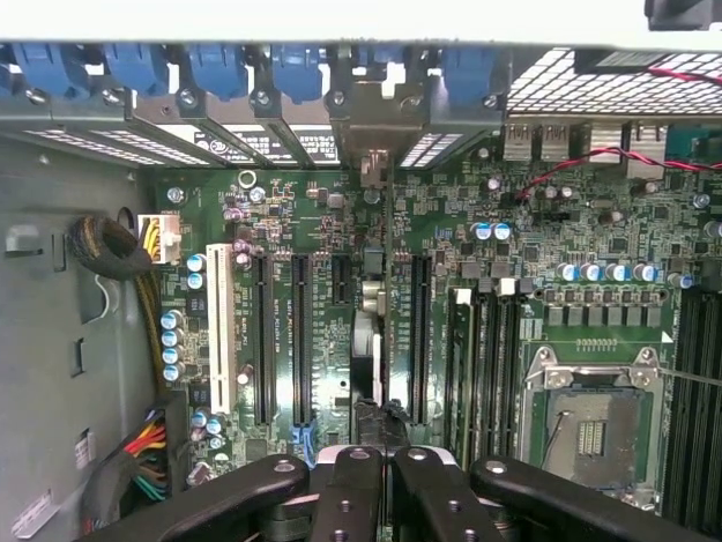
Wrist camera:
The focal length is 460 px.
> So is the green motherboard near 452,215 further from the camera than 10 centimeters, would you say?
yep
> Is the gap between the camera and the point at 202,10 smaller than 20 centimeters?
yep
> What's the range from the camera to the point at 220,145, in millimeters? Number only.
171
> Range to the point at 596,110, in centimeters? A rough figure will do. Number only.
19
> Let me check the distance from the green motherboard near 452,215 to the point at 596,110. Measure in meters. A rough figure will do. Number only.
0.08
